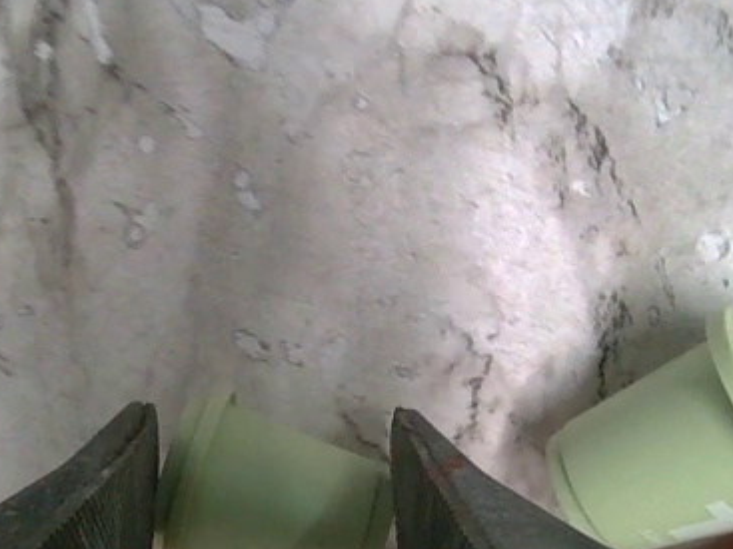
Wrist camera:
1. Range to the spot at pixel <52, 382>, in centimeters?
The spot at pixel <52, 382> lies at roughly 19.4 centimeters from the camera.
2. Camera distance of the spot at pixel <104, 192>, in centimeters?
Along the camera's viewing axis, the spot at pixel <104, 192> is 18.0 centimeters out.
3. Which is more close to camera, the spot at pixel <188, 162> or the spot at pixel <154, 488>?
Comparing how far the spot at pixel <188, 162> and the spot at pixel <154, 488> are from the camera, the nearer is the spot at pixel <154, 488>.
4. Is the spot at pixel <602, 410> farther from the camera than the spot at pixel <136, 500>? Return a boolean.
True
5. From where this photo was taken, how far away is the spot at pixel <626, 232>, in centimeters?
The spot at pixel <626, 232> has a depth from the camera of 14.8 centimeters.
